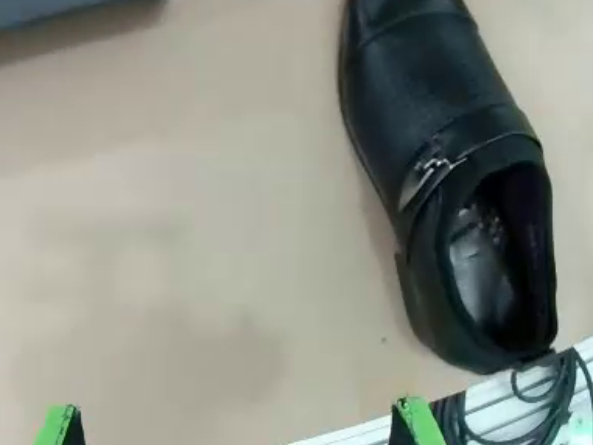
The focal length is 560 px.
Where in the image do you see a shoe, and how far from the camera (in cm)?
(439, 145), 28.7 cm

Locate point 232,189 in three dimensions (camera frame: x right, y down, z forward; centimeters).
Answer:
(-3.8, -2.0, 33.5)

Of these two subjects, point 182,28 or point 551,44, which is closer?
point 182,28

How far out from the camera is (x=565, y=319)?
1.261ft

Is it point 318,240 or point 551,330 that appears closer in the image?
point 551,330

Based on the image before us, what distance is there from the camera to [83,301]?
316 mm

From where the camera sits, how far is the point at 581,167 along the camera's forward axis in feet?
1.271

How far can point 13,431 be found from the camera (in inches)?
12.01

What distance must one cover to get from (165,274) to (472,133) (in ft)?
0.626

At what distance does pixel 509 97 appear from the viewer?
29.8cm

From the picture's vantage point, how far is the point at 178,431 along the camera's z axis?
32.7 centimetres

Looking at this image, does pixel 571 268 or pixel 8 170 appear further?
pixel 571 268

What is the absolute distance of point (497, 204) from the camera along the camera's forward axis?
304mm

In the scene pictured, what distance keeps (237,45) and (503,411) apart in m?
0.439

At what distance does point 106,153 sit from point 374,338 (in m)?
0.202

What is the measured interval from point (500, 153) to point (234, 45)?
171 millimetres

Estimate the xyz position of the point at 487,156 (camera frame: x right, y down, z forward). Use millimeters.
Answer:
(96, -34, 271)

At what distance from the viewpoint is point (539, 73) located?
1.248ft
